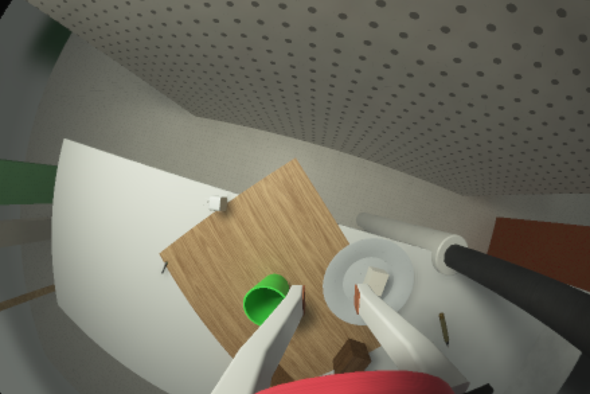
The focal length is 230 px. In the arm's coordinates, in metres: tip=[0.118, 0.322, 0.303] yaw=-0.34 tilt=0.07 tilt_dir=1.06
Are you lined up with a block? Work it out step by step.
Block: at (376, 280)
Going straight down, the gripper lands at: (320, 240)
Error right in the picture ≈ 0.102 m
Error up in the picture ≈ -0.073 m
Picture right, in the arm's axes = (cos(yaw), sin(yaw)) = (cos(-0.34), sin(-0.34)) = (0.943, -0.333)
Picture up, in the arm's axes = (-sin(yaw), cos(yaw)) = (0.333, 0.943)
Move = error right × picture right + error up × picture up = 0.102 × (0.943, -0.333) + (-0.073) × (0.333, 0.943) = (0.072, -0.103) m
New position = tip + move = (0.118, 0.322) + (0.072, -0.103) = (0.190, 0.219) m
Distance to move = √(0.072² + (-0.103)²) = 0.126 m
Lined up (within 0.02 m)? 0.126 ≥ 0.02, so no
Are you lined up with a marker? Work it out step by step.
Marker: at (444, 328)
Going straight down, the gripper lands at: (320, 240)
Error right in the picture ≈ 0.293 m
Error up in the picture ≈ -0.232 m
Picture right, in the arm's axes = (cos(yaw), sin(yaw)) = (cos(-0.34), sin(-0.34)) = (0.943, -0.333)
Picture up, in the arm's axes = (-sin(yaw), cos(yaw)) = (0.333, 0.943)
Move = error right × picture right + error up × picture up = 0.293 × (0.943, -0.333) + (-0.232) × (0.333, 0.943) = (0.199, -0.316) m
New position = tip + move = (0.118, 0.322) + (0.199, -0.316) = (0.317, 0.006) m
Distance to move = √(0.199² + (-0.316)²) = 0.373 m
Lined up (within 0.02 m)? 0.373 ≥ 0.02, so no
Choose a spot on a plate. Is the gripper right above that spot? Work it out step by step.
Plate: at (356, 269)
Going straight down, the gripper lands at: (320, 240)
Error right in the picture ≈ 0.070 m
Error up in the picture ≈ -0.060 m
Picture right, in the arm's axes = (cos(yaw), sin(yaw)) = (cos(-0.34), sin(-0.34)) = (0.943, -0.333)
Picture up, in the arm's axes = (-sin(yaw), cos(yaw)) = (0.333, 0.943)
Move = error right × picture right + error up × picture up = 0.070 × (0.943, -0.333) + (-0.060) × (0.333, 0.943) = (0.046, -0.080) m
New position = tip + move = (0.118, 0.322) + (0.046, -0.080) = (0.164, 0.242) m
Distance to move = √(0.046² + (-0.080)²) = 0.092 m
Lined up (within 0.02 m)? 0.092 ≥ 0.02, so no
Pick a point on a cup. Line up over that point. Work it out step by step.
Cup: at (265, 297)
Going straight down, the gripper lands at: (320, 240)
Error right in the picture ≈ -0.110 m
Error up in the picture ≈ -0.113 m
Picture right, in the arm's axes = (cos(yaw), sin(yaw)) = (cos(-0.34), sin(-0.34)) = (0.943, -0.333)
Picture up, in the arm's axes = (-sin(yaw), cos(yaw)) = (0.333, 0.943)
Move = error right × picture right + error up × picture up = -0.110 × (0.943, -0.333) + (-0.113) × (0.333, 0.943) = (-0.141, -0.070) m
New position = tip + move = (0.118, 0.322) + (-0.141, -0.070) = (-0.023, 0.252) m
Distance to move = √((-0.141)² + (-0.070)²) = 0.157 m
Lined up already (within 0.02 m)? 0.157 ≥ 0.02, so no
